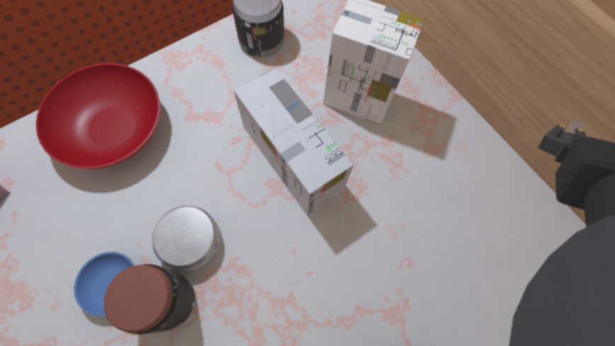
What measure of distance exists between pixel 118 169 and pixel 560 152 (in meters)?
0.55

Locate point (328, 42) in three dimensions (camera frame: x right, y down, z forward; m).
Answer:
(0.037, -0.230, 0.647)

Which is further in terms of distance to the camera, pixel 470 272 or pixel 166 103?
pixel 166 103

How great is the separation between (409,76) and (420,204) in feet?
0.74

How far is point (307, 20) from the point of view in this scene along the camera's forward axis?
2.174 ft

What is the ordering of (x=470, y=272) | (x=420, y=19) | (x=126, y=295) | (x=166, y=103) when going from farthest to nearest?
(x=166, y=103), (x=470, y=272), (x=420, y=19), (x=126, y=295)

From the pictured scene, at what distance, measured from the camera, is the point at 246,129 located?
0.57m

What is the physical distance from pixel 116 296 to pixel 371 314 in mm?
309

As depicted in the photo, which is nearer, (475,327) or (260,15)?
(475,327)

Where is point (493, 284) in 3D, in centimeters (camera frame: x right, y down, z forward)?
(25.6, 15.3, 50.7)

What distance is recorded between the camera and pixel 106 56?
0.88 metres

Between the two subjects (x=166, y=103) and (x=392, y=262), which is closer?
(x=392, y=262)

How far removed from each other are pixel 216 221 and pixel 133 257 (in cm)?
12.1

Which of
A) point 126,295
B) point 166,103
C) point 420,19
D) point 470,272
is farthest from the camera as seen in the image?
point 166,103

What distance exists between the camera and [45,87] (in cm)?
84.7

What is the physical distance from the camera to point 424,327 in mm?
485

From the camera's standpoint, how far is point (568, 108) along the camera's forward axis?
46.6 cm

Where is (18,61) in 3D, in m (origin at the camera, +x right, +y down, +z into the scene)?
(-0.601, -0.231, 0.762)

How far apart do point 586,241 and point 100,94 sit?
2.081ft

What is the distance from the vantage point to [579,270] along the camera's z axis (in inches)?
8.36

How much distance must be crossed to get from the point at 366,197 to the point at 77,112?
46.4 cm

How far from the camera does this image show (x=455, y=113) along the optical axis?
0.60 metres

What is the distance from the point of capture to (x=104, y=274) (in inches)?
19.35
